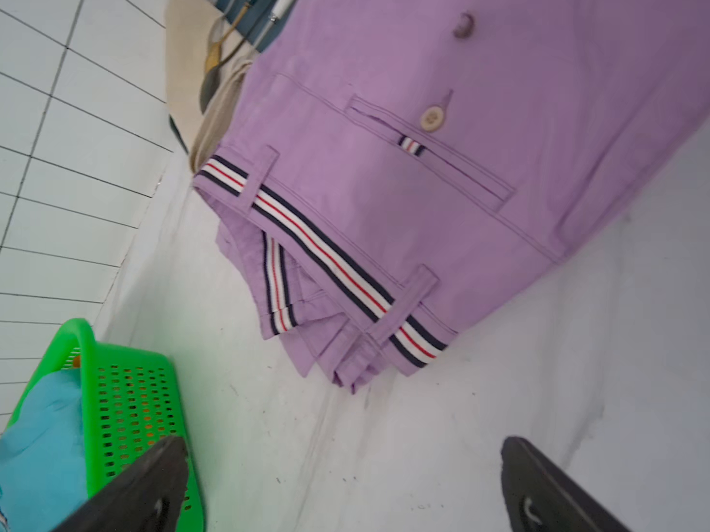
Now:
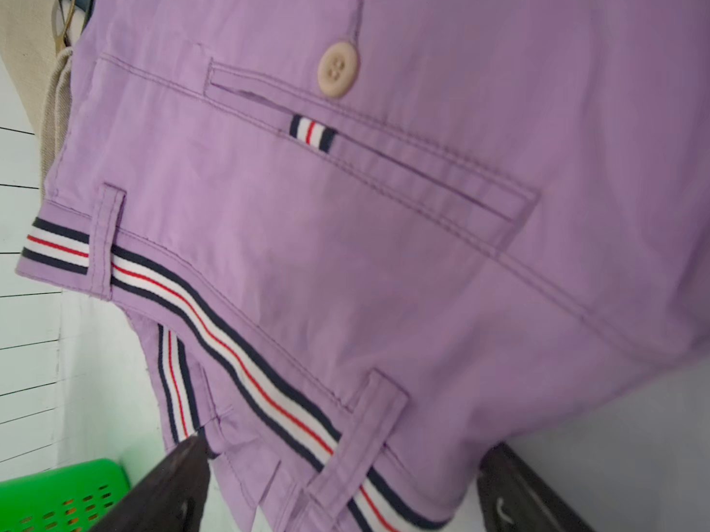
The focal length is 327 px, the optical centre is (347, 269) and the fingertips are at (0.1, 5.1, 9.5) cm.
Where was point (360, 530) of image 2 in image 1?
[397, 350]
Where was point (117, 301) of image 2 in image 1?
[249, 218]
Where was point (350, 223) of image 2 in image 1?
[421, 191]
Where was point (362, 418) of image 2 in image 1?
[410, 288]
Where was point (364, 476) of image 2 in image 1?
[404, 320]
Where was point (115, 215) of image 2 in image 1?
[268, 166]
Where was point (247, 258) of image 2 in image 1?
[355, 205]
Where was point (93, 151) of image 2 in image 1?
[265, 125]
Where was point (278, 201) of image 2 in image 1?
[380, 175]
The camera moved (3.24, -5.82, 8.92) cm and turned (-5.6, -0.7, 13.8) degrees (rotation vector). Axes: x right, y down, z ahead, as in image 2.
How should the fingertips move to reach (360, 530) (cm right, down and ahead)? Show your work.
Same point in image 1: (397, 350)
Lens distortion: small
Corrected for the turn = (397, 350) rotated by (5.6, 0.7, -13.8) degrees = (414, 303)
Disparity in y = 303 - 530 = -227 px
Pixels from centre = 303 - 269 = 34 px
Depth = (focal length * move down - pixels from centre * move ahead) / disparity = (327 * (-5.82) - 34 * 8.92) / (-227) = (-1903.14 - 303.28) / (-227) = -2206.42 / (-227) = 9.7 cm
Right of the camera: about 0.4 cm
Down from the camera: about 7.3 cm
From the fingertips = (right, down, depth) - fingertips = (0.4, 7.3, 9.7) - (0.1, 5.1, 9.5) = (0.3, 2.2, 0.2) cm
Between the fingers? no
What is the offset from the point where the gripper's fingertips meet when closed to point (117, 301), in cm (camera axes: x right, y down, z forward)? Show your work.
Same point in image 1: (249, 218)
Lens distortion: small
Corrected for the turn = (249, 218) rotated by (5.6, 0.7, -13.8) degrees = (238, 210)
Disparity in x = 238 - 117 = 121 px
Pixels from centre = 238 - 347 = -109 px
Depth = (focal length * move right - pixels from centre * move ahead) / disparity = (327 * 3.24 - (-109) * 8.92) / 121 = (1059.48 - (-972.28)) / 121 = 2031.76 / 121 = 16.8 cm
Right of the camera: about -11.9 cm
Down from the camera: about 1.5 cm
From the fingertips = (right, down, depth) - fingertips = (-11.9, 1.5, 16.8) - (0.1, 5.1, 9.5) = (-12.0, -3.6, 7.3) cm
Between the fingers? no
